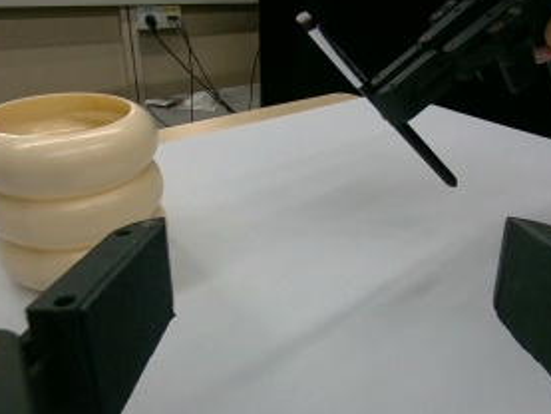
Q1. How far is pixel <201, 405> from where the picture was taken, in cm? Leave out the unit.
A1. 20.3

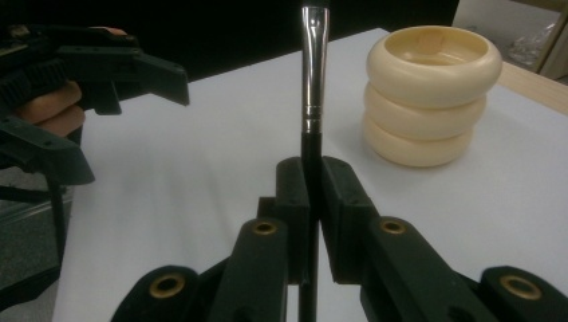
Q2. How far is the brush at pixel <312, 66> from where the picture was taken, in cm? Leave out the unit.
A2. 8.1

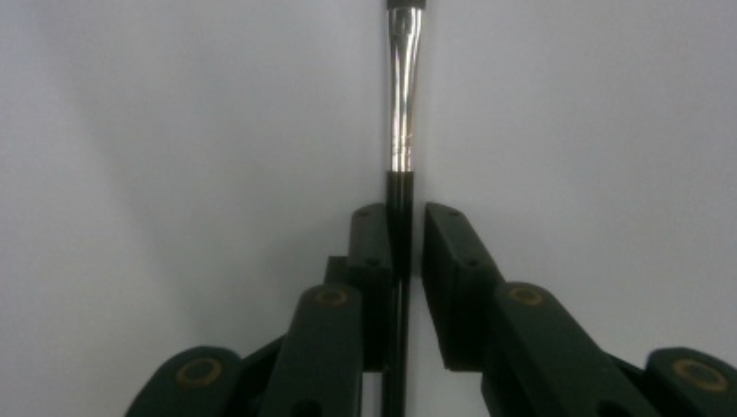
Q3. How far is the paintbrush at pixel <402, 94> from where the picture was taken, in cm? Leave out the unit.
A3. 10.5

